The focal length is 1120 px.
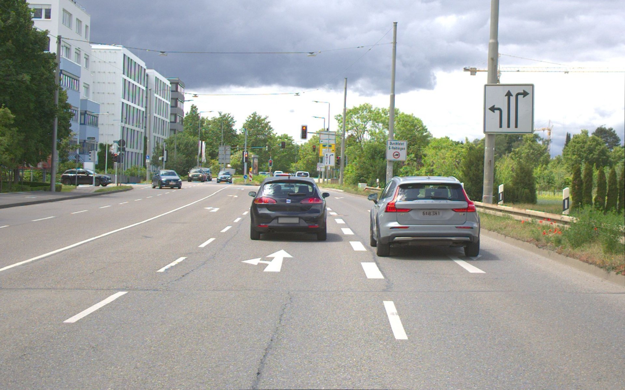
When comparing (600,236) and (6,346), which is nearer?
(6,346)

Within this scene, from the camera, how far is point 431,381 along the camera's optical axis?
823cm

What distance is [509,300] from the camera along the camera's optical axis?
13.6m

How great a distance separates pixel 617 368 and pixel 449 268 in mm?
9089

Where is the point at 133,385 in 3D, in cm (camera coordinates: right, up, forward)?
(-126, -138, 793)

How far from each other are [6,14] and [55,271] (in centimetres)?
4730

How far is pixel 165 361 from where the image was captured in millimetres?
9009

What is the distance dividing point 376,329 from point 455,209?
27.4 ft

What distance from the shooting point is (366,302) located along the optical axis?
13128 mm

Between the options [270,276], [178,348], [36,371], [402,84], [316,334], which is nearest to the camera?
[36,371]

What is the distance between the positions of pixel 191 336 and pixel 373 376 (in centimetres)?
233

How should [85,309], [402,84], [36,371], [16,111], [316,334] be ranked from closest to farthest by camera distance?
[36,371], [316,334], [85,309], [16,111], [402,84]

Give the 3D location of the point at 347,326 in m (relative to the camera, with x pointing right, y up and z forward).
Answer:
(0.37, -1.35, 11.17)

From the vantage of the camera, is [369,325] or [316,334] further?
[369,325]

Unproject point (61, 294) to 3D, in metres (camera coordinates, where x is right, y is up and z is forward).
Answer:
(-3.05, -1.26, 13.67)

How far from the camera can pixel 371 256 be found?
66.3 ft

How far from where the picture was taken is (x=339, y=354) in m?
9.51

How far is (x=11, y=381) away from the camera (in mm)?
8057

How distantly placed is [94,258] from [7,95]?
43.2m

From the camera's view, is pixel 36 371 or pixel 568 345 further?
pixel 568 345

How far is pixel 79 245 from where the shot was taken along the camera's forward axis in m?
22.4

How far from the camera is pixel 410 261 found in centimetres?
1932

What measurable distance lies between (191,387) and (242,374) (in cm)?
71
